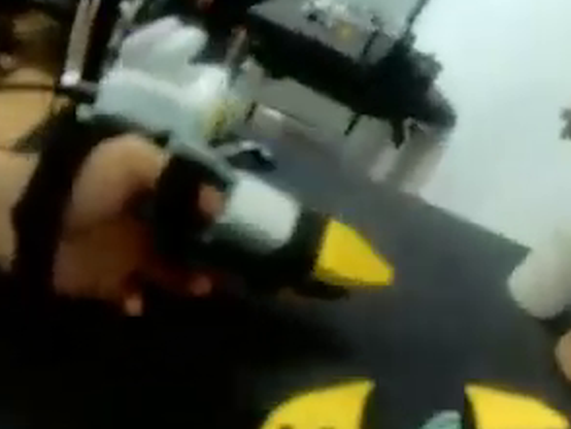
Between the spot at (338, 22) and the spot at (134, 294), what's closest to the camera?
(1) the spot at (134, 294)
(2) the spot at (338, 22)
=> 1
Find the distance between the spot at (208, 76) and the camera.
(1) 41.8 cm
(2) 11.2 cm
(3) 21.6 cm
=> 3
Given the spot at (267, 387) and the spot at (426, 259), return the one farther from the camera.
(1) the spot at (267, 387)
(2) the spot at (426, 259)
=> 2
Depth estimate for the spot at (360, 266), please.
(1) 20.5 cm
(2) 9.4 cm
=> 1
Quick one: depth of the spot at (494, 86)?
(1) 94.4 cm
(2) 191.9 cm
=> 1
